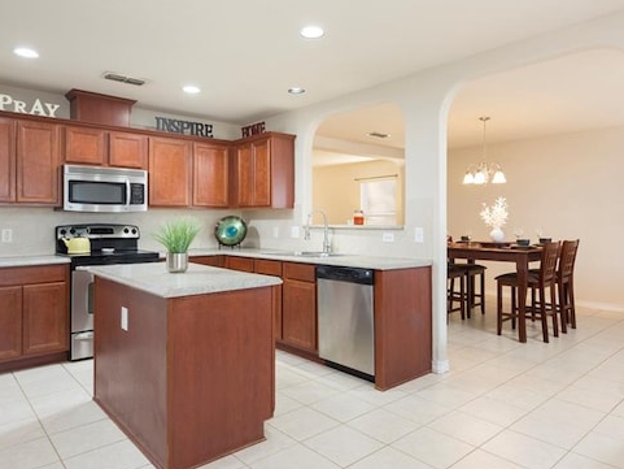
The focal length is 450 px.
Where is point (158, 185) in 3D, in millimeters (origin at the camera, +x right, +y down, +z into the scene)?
(-1632, -529, 4767)

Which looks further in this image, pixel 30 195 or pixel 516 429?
pixel 30 195

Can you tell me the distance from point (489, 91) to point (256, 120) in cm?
271

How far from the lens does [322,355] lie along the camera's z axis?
3.70 meters

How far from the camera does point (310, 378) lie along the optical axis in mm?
3457

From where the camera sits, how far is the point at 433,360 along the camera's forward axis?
356 centimetres

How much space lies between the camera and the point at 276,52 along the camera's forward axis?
10.7 ft

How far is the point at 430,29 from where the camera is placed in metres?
2.83

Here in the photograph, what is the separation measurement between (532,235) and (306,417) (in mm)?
5299

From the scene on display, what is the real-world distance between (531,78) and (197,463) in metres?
3.93

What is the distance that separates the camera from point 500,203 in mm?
6239

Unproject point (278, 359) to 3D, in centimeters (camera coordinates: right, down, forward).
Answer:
(-30, 111, 401)

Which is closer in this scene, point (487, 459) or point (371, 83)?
point (487, 459)

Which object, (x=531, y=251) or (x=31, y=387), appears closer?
(x=31, y=387)

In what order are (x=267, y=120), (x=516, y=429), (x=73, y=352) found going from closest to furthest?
(x=516, y=429), (x=73, y=352), (x=267, y=120)

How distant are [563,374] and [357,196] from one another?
635 centimetres

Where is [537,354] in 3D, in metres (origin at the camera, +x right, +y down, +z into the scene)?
(2.03, 1.07, 4.00)

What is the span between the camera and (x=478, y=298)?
257 inches

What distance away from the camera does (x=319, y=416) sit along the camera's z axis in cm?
277

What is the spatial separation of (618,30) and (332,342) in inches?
111

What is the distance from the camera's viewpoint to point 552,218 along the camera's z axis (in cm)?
646

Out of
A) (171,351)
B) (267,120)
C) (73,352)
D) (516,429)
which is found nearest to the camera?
(171,351)

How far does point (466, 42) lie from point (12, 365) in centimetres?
426
